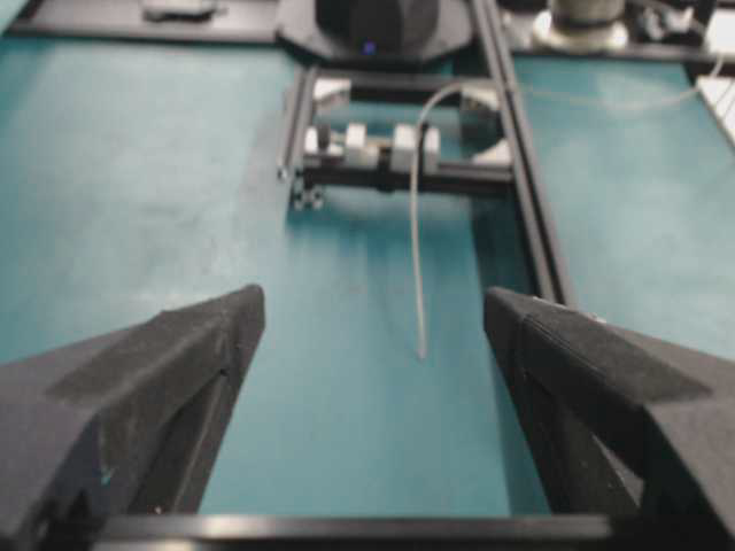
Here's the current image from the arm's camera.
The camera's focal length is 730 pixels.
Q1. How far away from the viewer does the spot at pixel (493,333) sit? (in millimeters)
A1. 161mm

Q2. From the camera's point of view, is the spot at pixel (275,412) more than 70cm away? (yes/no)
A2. No

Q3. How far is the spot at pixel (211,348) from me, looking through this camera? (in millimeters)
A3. 134mm

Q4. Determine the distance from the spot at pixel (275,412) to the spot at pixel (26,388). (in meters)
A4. 0.310m

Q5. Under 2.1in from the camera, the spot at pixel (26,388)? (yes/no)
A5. No

